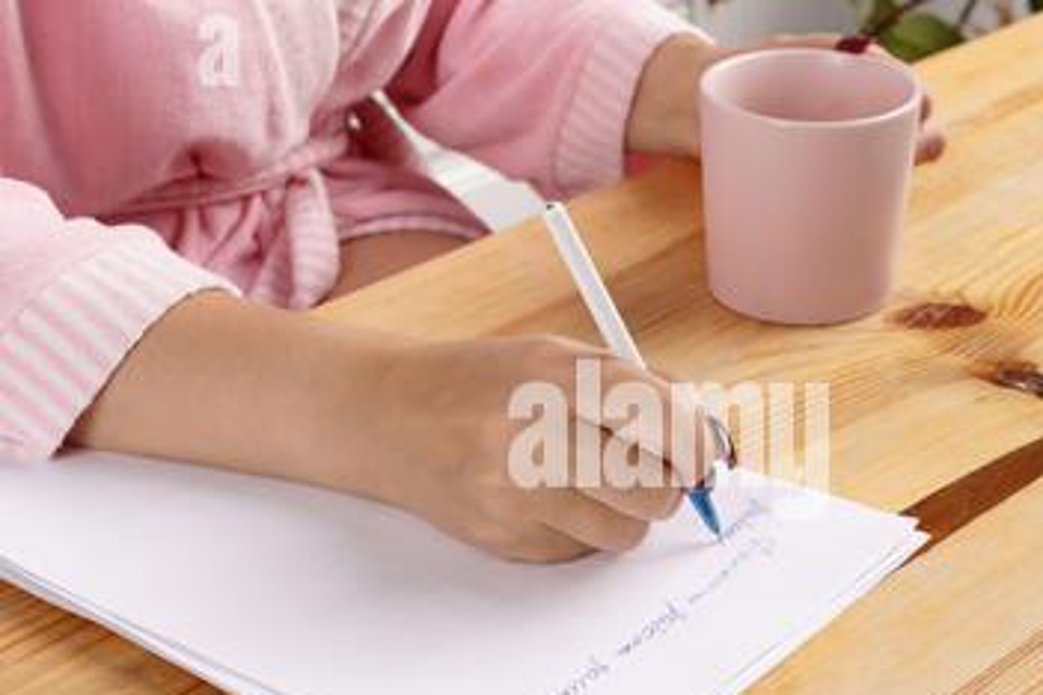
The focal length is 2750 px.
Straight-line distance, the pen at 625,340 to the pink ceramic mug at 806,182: 109mm.
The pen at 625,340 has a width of 9mm.
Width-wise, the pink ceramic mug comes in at 77mm.
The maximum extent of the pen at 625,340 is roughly 130mm.
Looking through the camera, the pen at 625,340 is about 966mm away.
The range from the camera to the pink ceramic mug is 1027mm.
